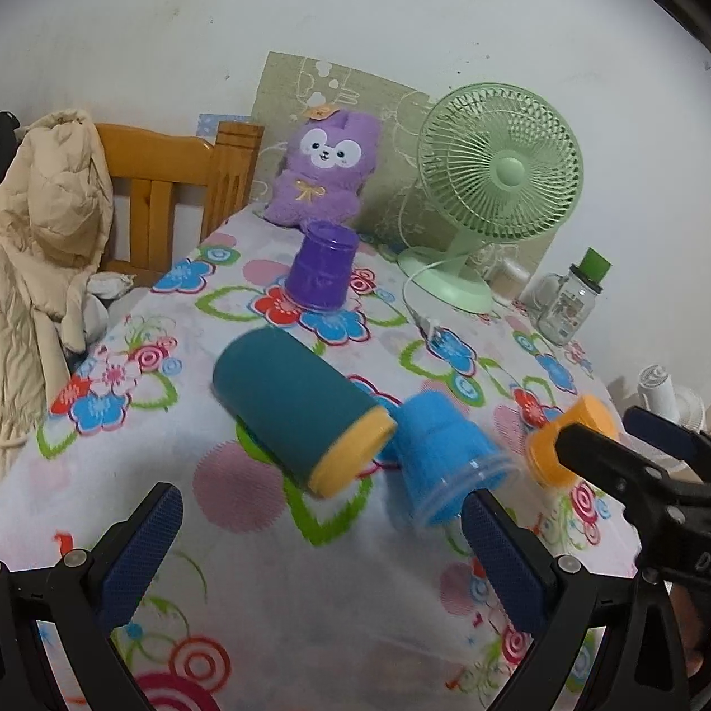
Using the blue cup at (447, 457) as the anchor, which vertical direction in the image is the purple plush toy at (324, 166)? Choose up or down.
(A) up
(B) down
(A)
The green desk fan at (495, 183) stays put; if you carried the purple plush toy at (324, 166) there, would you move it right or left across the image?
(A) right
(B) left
(A)
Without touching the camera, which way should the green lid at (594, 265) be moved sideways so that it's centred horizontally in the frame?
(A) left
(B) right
(A)
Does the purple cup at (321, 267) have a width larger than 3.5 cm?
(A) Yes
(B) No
(A)
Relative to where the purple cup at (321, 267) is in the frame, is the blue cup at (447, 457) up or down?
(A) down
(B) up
(A)
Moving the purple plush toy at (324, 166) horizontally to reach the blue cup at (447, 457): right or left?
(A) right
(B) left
(A)
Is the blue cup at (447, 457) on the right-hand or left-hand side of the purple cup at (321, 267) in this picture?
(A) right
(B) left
(A)
